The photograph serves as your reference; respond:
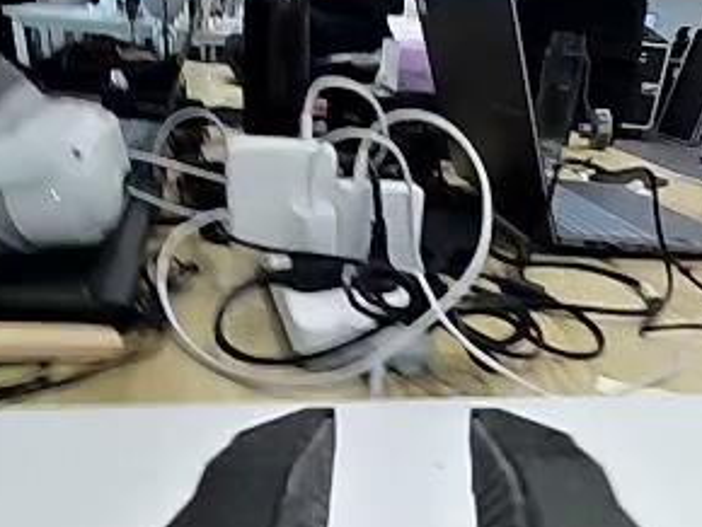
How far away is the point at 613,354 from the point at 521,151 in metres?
0.28

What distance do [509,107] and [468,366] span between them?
0.35 meters

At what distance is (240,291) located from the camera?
550 millimetres

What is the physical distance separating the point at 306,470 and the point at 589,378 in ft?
1.39

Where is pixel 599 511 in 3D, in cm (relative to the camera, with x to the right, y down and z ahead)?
(2.4, 2.4, 6.6)

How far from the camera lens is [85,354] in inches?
17.01

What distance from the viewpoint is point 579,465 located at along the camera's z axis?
0.07 meters

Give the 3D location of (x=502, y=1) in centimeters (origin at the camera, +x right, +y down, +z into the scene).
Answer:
(13.8, -22.9, 70.9)

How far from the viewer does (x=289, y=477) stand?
0.07 meters

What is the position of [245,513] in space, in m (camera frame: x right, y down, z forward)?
(-0.010, 0.024, 0.068)

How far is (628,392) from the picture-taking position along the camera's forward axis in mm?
449

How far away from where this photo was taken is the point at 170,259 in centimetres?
57.7

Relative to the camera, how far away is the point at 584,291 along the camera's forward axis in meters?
0.64

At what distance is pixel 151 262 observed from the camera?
0.60 m

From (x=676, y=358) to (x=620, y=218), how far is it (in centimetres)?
39.0

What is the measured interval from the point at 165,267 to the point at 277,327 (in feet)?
0.34

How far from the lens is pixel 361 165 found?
532 mm
